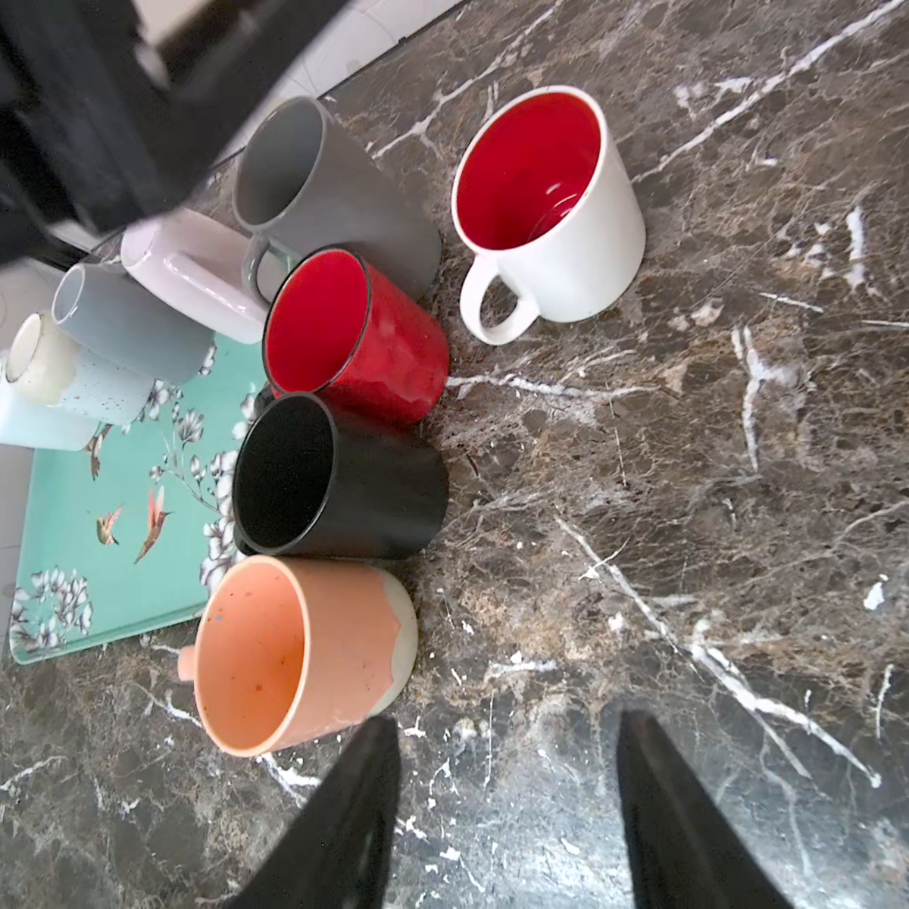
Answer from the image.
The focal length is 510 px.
To push the grey mug at (314, 197) out of the shot without it ever being centred, should the camera turn right or left?
1) right
2) left
1)
Sliding the white mug at (526, 197) straight sideways in the image until it meets the grey mug at (314, 197), which direction would it travel: left or right?
1) right
2) left
2)
Which way do you tap the red mug at (354, 357), right or left in this view, to open the gap between it and the white mug at (526, 197)?
1) left
2) right
1)
